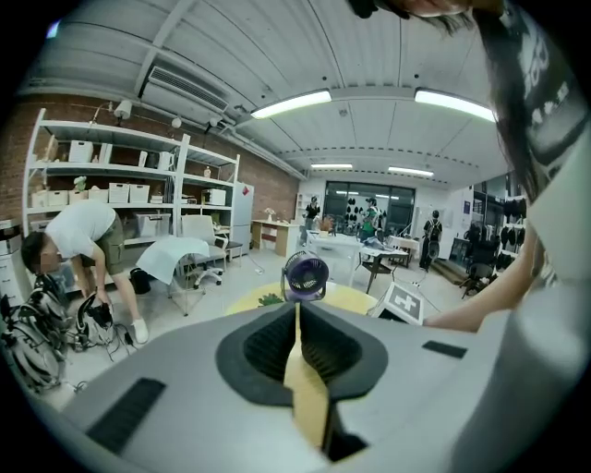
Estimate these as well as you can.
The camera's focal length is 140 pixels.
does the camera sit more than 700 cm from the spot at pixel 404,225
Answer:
no
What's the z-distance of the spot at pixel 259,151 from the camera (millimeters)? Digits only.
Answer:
3019
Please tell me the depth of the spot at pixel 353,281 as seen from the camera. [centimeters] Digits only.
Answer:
222.5
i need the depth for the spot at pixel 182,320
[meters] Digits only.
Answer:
0.951
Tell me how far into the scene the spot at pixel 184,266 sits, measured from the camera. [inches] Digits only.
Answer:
68.5
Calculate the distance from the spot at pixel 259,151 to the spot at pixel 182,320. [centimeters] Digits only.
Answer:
350.0
